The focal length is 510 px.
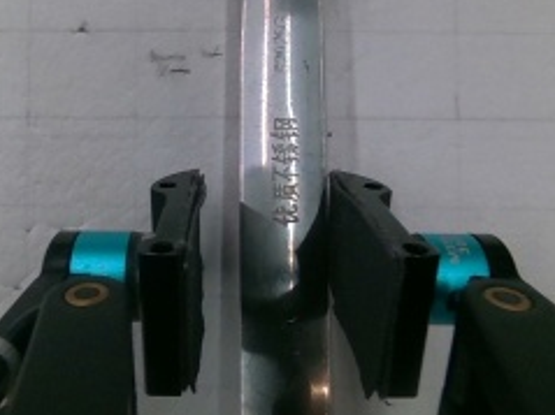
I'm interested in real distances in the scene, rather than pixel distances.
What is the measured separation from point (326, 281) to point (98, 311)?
4.1 centimetres

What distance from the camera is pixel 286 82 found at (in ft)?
0.286

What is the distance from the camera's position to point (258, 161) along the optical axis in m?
0.087

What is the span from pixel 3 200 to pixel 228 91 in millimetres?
55

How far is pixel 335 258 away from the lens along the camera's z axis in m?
0.088

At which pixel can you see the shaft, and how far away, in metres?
(284, 200), 0.086 metres

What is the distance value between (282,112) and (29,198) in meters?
0.060

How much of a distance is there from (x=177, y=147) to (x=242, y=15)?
1.29 inches

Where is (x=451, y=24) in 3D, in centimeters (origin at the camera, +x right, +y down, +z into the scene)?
(3.8, -4.1, 11.6)

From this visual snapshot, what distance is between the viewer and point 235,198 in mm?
110

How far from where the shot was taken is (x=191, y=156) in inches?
4.29

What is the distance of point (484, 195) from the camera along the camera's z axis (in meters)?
0.117

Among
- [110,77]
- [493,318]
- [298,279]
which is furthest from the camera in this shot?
[110,77]

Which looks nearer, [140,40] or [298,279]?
[298,279]

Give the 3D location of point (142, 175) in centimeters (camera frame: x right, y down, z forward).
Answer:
(-3.0, -0.7, 10.8)

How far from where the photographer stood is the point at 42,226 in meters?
0.105

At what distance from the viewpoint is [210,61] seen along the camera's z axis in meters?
0.109

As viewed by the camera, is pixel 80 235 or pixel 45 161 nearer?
pixel 80 235
